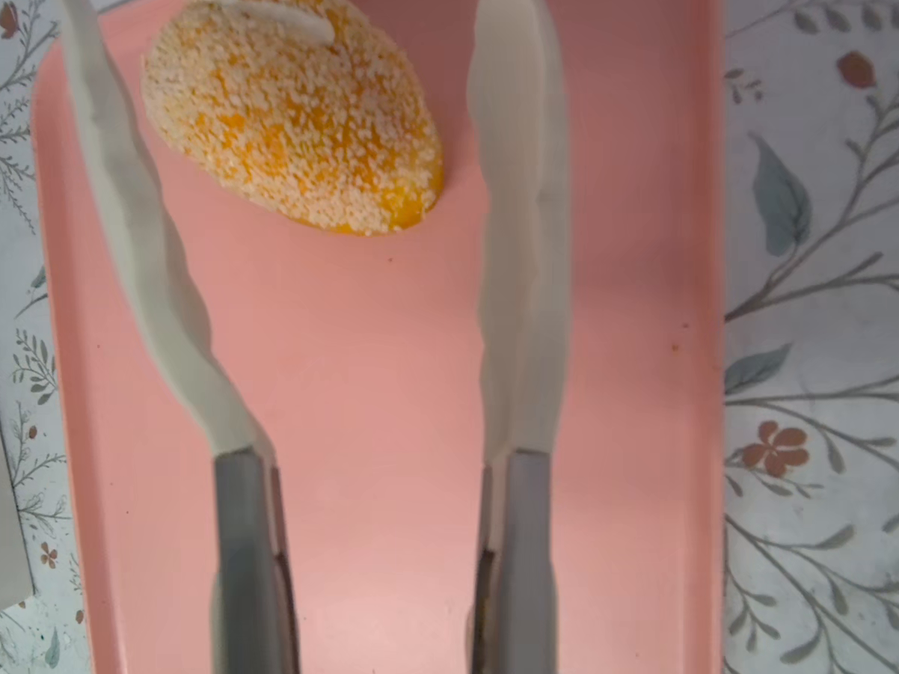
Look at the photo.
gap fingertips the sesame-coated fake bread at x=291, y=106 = 0.132 m
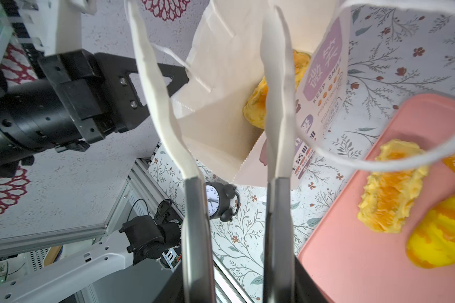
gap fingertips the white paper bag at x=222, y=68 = 0.210 m
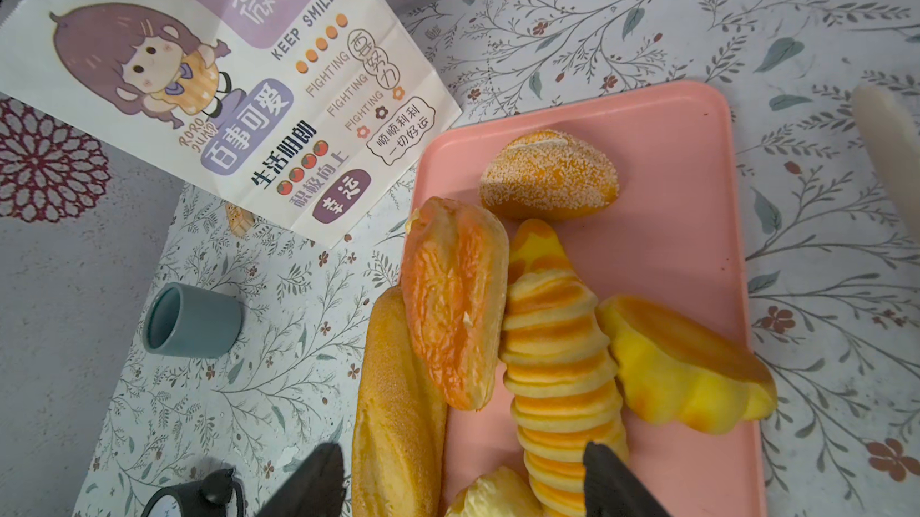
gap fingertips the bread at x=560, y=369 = 0.117 m
